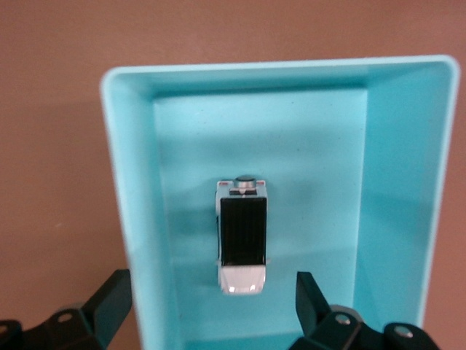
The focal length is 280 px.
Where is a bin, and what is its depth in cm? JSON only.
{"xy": [270, 68], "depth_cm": 18.6}
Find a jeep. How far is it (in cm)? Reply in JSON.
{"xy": [243, 237], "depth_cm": 26.5}
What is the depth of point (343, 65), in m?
0.184
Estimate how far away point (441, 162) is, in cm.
20.6
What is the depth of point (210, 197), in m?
0.307
